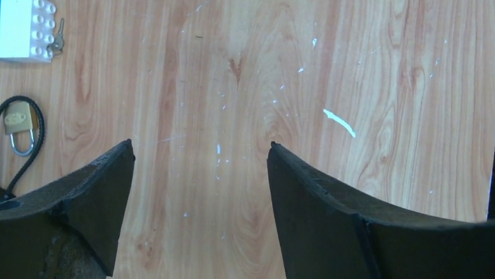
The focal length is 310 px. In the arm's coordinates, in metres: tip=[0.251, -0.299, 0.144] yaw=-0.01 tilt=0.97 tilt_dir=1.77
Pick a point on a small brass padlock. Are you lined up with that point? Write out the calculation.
Small brass padlock: at (20, 120)
Where the gripper would land if it went straight down: (244, 138)
Offset right in the picture ≈ -0.234 m
Offset up in the picture ≈ 0.015 m
Picture right, in the arm's axes = (cos(yaw), sin(yaw)) = (cos(-0.01), sin(-0.01)) = (1.000, -0.010)
Picture up, in the arm's axes = (-sin(yaw), cos(yaw)) = (0.010, 1.000)
Move = offset right × picture right + offset up × picture up = -0.234 × (1.000, -0.010) + 0.015 × (0.010, 1.000) = (-0.234, 0.017) m
Target = tip + move = (0.251, -0.299) + (-0.234, 0.017) = (0.017, -0.282) m
Distance to move = √((-0.234)² + 0.017²) = 0.235 m
Lined up (within 0.02 m)? 0.235 ≥ 0.02, so no
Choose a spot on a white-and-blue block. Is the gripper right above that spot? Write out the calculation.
White-and-blue block: at (20, 13)
Where the gripper would land if it went straight down: (244, 138)
Offset right in the picture ≈ -0.214 m
Offset up in the picture ≈ 0.120 m
Picture right, in the arm's axes = (cos(yaw), sin(yaw)) = (cos(-0.01), sin(-0.01)) = (1.000, -0.010)
Picture up, in the arm's axes = (-sin(yaw), cos(yaw)) = (0.010, 1.000)
Move = offset right × picture right + offset up × picture up = -0.214 × (1.000, -0.010) + 0.120 × (0.010, 1.000) = (-0.213, 0.122) m
Target = tip + move = (0.251, -0.299) + (-0.213, 0.122) = (0.038, -0.177) m
Distance to move = √((-0.213)² + 0.122²) = 0.245 m
Lined up (within 0.02 m)? 0.245 ≥ 0.02, so no
